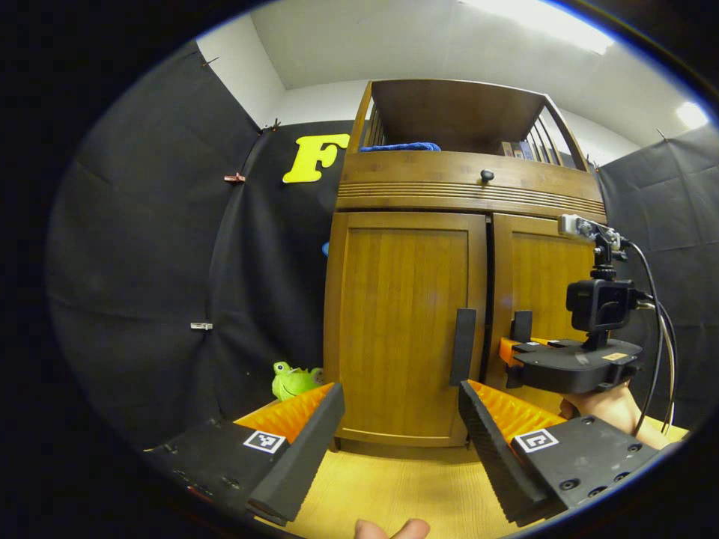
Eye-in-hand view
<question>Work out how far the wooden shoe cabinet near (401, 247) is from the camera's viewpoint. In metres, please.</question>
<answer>~0.411 m</answer>
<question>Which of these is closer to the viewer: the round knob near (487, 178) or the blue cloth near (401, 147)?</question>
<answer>the round knob</answer>
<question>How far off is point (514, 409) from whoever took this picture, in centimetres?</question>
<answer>~8.2 cm</answer>
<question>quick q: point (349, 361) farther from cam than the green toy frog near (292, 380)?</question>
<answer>no</answer>
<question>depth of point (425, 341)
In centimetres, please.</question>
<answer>~38.2 cm</answer>
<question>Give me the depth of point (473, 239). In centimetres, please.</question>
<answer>~37.9 cm</answer>
